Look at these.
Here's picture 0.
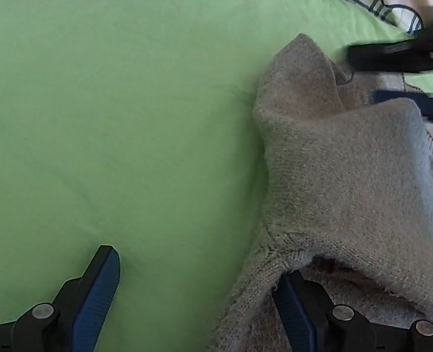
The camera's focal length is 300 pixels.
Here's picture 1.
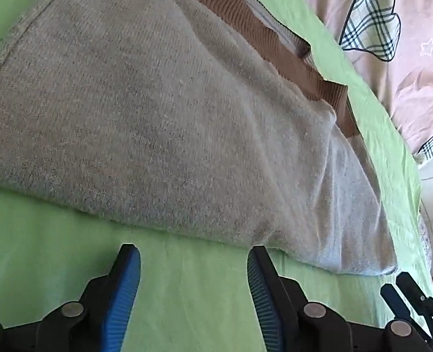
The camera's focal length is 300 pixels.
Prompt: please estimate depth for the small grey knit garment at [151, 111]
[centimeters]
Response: 14.4

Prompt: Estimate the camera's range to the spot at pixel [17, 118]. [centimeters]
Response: 9.8

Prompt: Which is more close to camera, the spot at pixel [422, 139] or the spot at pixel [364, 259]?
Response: spot at pixel [364, 259]

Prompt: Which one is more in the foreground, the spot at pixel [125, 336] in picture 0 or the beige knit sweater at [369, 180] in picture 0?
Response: spot at pixel [125, 336] in picture 0

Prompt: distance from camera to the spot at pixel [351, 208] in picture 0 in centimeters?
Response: 11.4

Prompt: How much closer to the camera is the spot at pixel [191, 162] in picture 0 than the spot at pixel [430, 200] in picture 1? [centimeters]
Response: 146.7

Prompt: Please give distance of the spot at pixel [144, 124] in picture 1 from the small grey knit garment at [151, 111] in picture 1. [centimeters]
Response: 0.8

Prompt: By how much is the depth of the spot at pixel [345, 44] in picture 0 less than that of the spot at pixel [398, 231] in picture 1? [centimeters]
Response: 25.0

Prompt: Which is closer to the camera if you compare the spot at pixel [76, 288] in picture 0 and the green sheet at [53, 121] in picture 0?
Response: spot at pixel [76, 288] in picture 0

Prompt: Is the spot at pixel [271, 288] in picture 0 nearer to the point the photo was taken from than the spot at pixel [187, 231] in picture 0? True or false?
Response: True

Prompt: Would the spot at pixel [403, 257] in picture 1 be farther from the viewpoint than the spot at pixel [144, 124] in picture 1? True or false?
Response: True

